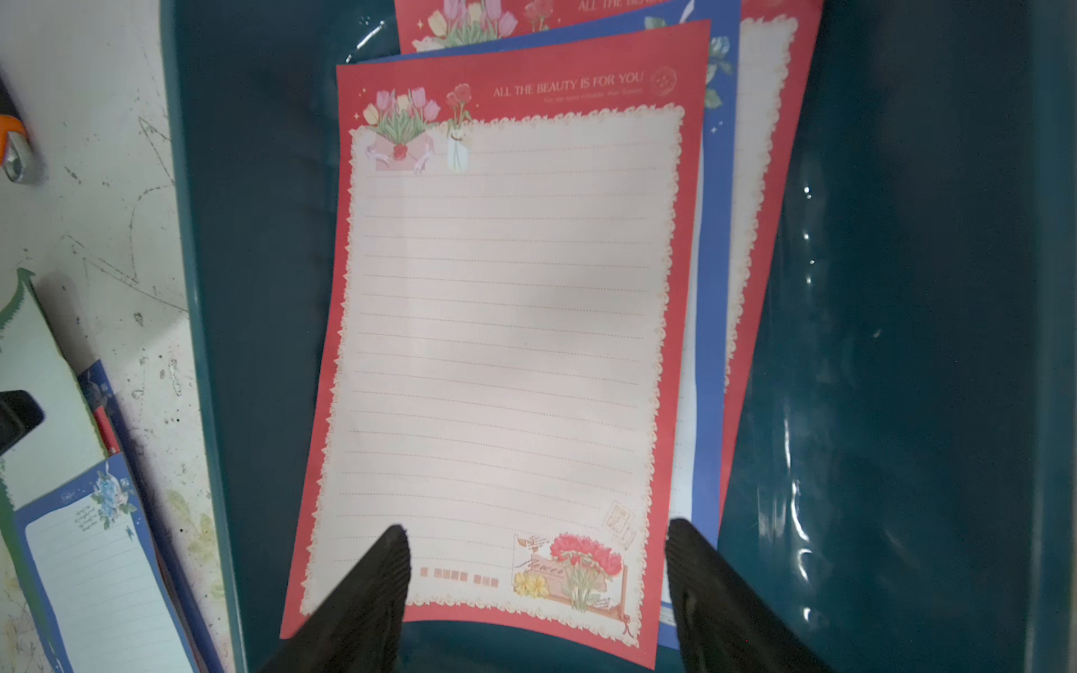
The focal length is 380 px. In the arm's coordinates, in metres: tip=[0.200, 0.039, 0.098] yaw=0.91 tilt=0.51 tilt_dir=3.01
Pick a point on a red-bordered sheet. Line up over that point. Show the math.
Red-bordered sheet: pixel (495, 419)
Spot straight below the gripper: (582, 446)
Gap right in the picture ≈ -0.042 m
Gap up in the picture ≈ 0.008 m
Picture right, in the arm's axes = (cos(yaw), sin(yaw)) = (cos(0.91), sin(0.91)) = (0.614, 0.790)
Picture up, in the arm's axes = (-sin(yaw), cos(yaw)) = (-0.790, 0.614)
Move = gap right × picture right + gap up × picture up = -0.042 × (0.614, 0.790) + 0.008 × (-0.790, 0.614) = (-0.032, -0.028) m
Target = tip + move = (0.200, 0.039) + (-0.032, -0.028) = (0.168, 0.011) m
Length of the move = √((-0.032)² + (-0.028)²) = 0.043 m
Lined up before moving (within 0.02 m)? 0.043 ≥ 0.02, so no
